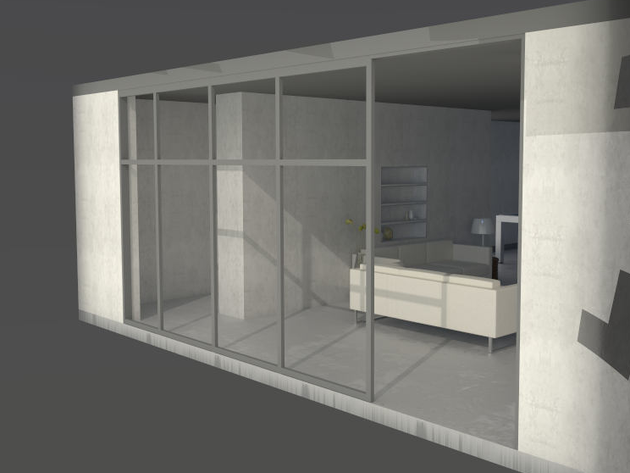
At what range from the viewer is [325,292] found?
919 centimetres

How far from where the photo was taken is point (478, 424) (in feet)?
16.5

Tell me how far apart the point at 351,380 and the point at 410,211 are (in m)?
4.61

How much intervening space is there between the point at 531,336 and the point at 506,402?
1208 millimetres

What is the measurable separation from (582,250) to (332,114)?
5.30 m

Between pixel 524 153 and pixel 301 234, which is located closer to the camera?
pixel 524 153

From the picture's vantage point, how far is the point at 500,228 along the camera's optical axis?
12.6 metres

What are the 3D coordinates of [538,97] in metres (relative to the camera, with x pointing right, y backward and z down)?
(1.29, -4.28, -0.80)

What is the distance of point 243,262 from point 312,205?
1181 mm

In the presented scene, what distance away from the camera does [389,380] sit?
6.05 m

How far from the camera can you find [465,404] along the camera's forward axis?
17.8 ft

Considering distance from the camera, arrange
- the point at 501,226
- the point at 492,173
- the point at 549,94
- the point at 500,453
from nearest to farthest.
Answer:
the point at 549,94
the point at 500,453
the point at 501,226
the point at 492,173

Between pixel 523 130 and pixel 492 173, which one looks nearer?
pixel 523 130

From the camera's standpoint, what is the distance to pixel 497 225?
12.7m

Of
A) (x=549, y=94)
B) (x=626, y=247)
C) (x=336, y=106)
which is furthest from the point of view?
(x=336, y=106)

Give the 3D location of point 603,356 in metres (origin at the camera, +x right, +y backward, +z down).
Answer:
(1.59, -4.10, 0.66)

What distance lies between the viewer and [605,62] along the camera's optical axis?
3.96 metres

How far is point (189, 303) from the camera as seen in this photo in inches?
369

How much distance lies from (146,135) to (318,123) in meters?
2.14

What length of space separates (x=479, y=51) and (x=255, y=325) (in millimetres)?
4162

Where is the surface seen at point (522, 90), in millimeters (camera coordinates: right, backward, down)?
(1222, -4356, -859)

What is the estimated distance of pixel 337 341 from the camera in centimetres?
736

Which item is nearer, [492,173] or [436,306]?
[436,306]
